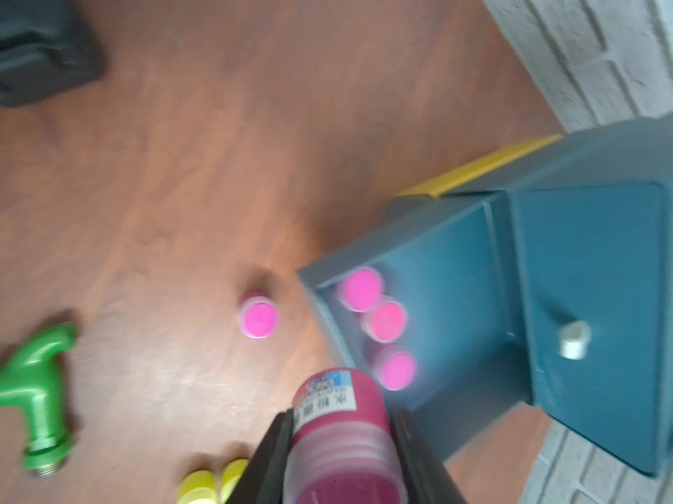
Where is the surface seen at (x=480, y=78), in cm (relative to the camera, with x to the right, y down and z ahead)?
(18.3, -20.7, 35.9)

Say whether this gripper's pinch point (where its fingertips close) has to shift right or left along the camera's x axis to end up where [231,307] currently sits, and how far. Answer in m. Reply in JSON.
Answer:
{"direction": "left", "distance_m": 0.104}

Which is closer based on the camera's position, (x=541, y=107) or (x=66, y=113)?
(x=66, y=113)

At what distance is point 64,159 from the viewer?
8.47 inches

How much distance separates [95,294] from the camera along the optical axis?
23.3 cm

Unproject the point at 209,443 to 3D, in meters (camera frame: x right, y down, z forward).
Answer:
(-0.127, 0.180, 0.284)

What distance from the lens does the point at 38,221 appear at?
21.4cm

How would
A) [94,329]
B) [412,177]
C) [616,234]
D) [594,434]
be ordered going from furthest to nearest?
[412,177] → [94,329] → [594,434] → [616,234]

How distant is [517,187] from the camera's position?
0.188 m

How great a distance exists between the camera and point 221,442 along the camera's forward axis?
0.948ft

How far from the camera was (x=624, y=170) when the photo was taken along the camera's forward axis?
0.148 meters

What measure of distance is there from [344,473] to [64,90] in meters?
0.287

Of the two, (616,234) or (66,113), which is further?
(66,113)

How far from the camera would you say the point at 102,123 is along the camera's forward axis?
221mm

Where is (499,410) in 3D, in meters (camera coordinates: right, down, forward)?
(0.151, 0.137, 0.253)

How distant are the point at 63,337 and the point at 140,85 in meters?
0.189

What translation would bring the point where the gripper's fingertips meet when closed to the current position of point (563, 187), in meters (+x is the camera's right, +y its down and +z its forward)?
(0.128, -0.087, 0.065)

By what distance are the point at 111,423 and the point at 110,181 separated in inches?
7.64

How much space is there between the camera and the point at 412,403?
11.12 inches

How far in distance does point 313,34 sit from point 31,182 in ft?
0.831

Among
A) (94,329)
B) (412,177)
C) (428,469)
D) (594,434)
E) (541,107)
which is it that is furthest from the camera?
(541,107)

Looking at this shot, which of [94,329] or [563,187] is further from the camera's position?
[94,329]

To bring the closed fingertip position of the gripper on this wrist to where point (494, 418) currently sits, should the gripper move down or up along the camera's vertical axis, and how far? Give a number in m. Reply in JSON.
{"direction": "down", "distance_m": 0.089}

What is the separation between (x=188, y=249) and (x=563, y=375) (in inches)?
12.35

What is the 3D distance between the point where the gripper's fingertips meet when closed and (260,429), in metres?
0.259

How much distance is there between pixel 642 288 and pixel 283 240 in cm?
25.9

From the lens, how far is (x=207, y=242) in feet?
0.852
